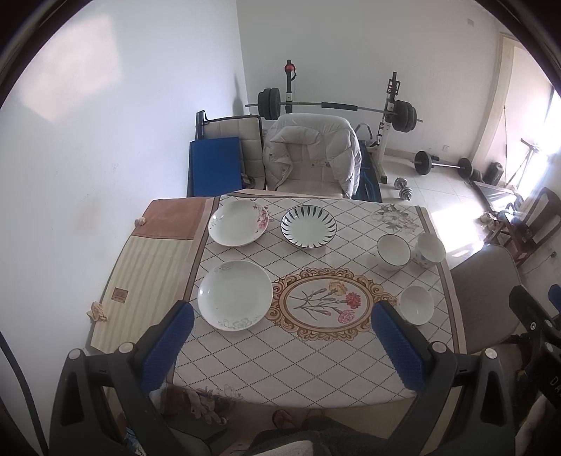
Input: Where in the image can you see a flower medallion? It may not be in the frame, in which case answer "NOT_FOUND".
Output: (326, 302)
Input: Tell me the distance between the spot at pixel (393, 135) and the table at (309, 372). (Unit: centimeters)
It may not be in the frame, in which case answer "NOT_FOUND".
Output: 263.1 centimetres
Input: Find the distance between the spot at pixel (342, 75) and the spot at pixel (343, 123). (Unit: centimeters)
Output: 122.7 centimetres
